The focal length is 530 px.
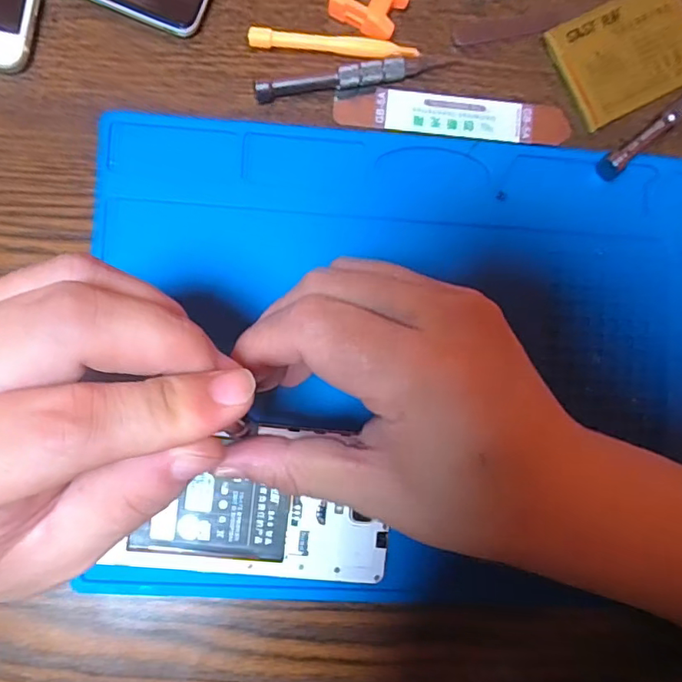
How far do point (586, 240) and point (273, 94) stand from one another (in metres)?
0.174

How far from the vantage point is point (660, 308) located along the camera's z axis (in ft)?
0.956

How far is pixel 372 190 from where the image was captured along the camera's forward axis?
27.6 centimetres

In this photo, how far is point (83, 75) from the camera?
0.852ft

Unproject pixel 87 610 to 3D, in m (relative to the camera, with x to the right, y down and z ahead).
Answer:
(-0.120, 0.128, 0.236)

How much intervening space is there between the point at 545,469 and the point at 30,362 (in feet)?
0.521

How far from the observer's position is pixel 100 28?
0.862 feet

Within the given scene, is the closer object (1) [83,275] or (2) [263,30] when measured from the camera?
(1) [83,275]

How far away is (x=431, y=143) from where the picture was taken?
281 millimetres

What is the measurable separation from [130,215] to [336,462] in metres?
0.161

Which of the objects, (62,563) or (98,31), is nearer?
(62,563)

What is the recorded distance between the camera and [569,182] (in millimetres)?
291

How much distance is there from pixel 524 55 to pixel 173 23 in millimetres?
177

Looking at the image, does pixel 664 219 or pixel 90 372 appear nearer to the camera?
pixel 90 372

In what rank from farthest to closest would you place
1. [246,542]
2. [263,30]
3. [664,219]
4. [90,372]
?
[664,219], [263,30], [246,542], [90,372]

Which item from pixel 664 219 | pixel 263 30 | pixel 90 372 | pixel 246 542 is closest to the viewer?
pixel 90 372

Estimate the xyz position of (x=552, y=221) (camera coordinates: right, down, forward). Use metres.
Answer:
(0.106, -0.059, 0.287)

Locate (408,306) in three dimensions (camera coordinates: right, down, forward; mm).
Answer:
(20, -10, 169)

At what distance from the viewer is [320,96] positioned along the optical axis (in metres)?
0.277

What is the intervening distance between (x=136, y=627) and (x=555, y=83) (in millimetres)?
343

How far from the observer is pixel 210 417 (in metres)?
0.131

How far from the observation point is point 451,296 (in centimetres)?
17.9

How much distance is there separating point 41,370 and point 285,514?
15.0cm
